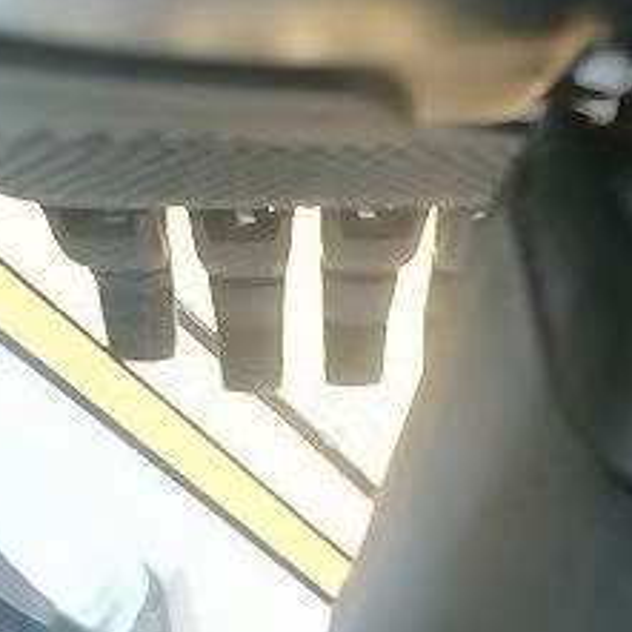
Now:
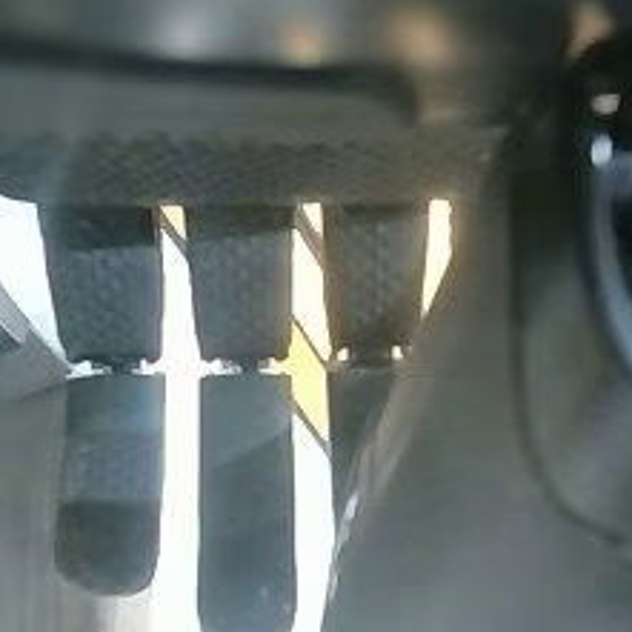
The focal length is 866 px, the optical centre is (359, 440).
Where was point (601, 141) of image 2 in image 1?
moved
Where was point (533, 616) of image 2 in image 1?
on the gripper
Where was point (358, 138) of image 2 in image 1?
on the gripper
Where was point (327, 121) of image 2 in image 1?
on the gripper
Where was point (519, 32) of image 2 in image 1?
on the gripper
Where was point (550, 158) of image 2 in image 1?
on the gripper
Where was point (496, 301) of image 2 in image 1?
on the gripper
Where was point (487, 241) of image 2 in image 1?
on the gripper
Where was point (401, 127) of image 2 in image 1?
on the gripper
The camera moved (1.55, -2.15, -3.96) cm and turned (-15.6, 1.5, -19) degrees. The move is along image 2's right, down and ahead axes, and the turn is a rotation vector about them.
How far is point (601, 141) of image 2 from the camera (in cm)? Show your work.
Same point in image 1: it moved, so can't triangulate
Depth ≈ 5.2 cm
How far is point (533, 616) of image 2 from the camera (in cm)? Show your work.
Same point in image 1: it moves with the camera, so can't triangulate
Depth ≈ 6.2 cm
